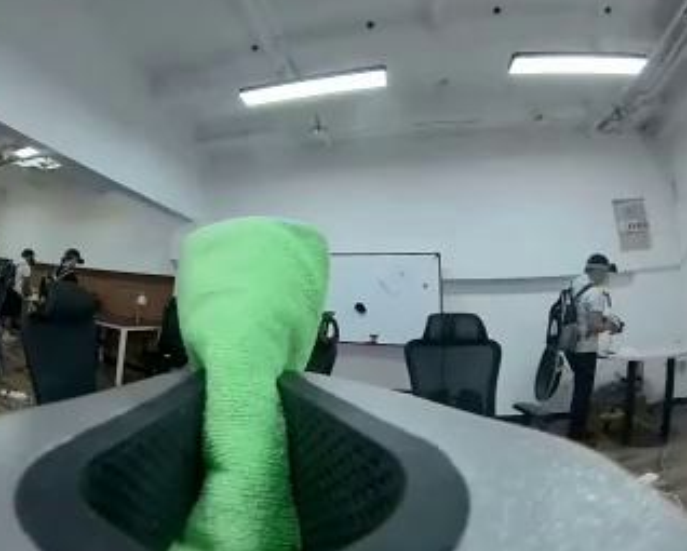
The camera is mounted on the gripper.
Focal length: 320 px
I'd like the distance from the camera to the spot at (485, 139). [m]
3.44
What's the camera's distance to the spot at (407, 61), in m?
2.62
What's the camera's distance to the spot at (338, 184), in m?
3.60
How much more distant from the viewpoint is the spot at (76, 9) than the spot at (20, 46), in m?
0.33
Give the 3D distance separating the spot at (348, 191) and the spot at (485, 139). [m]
1.63
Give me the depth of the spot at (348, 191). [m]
3.58
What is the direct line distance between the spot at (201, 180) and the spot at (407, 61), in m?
2.72
